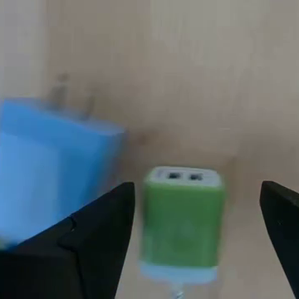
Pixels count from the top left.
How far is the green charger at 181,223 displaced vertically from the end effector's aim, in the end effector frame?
Estimate: 0.2 in down.
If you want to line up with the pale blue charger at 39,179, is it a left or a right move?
Left.
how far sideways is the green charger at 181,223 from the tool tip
Around 0.3 in to the left.
